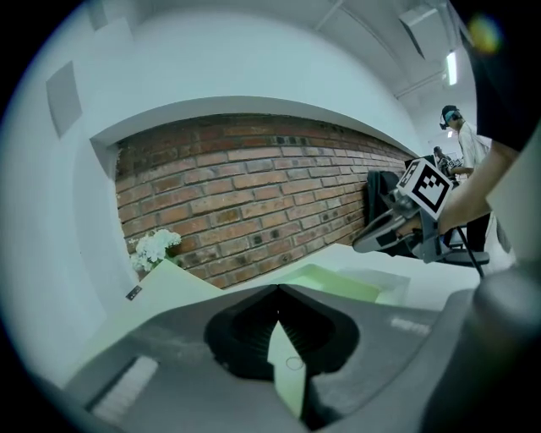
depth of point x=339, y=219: 67.1cm
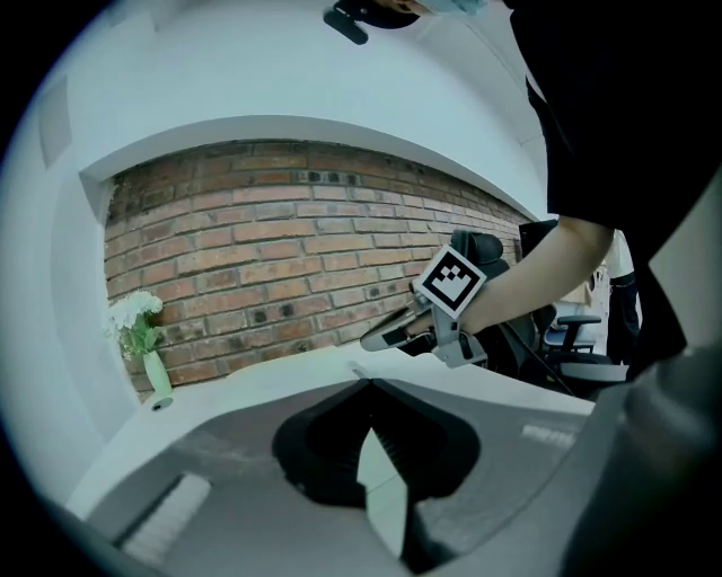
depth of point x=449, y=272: 18.2cm
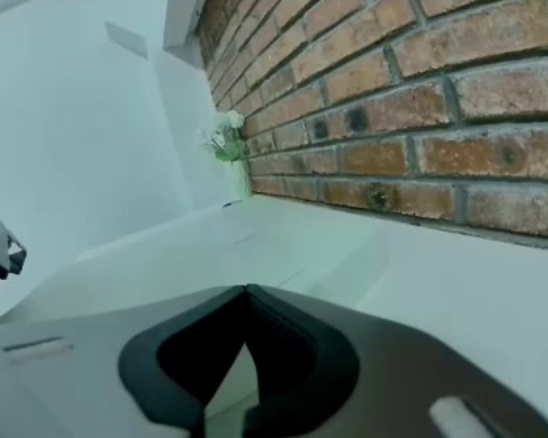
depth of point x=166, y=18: 37.9cm
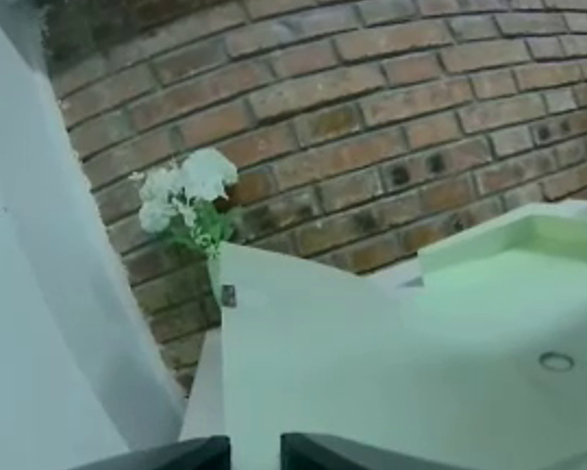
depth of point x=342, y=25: 53.3cm
